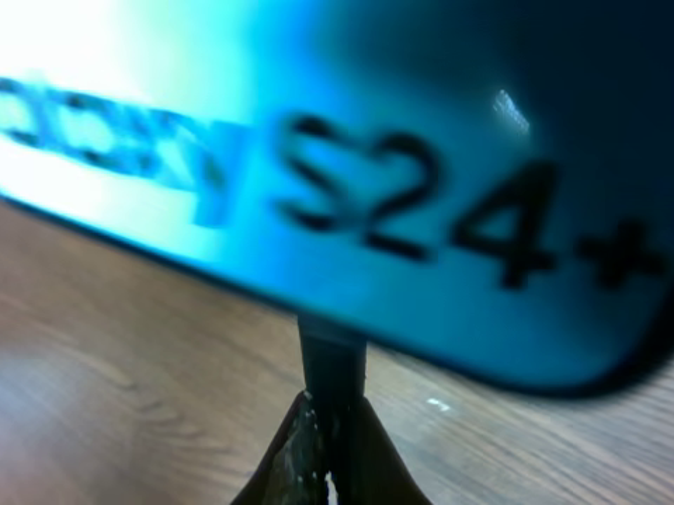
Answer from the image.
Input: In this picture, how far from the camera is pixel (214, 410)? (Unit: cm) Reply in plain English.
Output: Pixel (214, 410) lies at roughly 46.0 centimetres from the camera.
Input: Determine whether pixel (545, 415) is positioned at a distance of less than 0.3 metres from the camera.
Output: No.
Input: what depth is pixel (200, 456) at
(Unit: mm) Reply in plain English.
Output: The distance from the camera to pixel (200, 456) is 452 millimetres.
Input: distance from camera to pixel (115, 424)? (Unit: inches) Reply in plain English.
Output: The z-distance from the camera to pixel (115, 424) is 19.3 inches.
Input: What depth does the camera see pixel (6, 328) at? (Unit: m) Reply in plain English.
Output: Relative to the camera, pixel (6, 328) sits at a depth of 0.570 metres.
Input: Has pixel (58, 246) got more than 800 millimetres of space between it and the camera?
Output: No.
